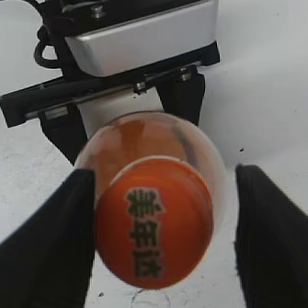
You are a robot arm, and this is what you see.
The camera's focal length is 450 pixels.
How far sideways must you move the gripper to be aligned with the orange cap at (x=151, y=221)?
0.4 centimeters to the left
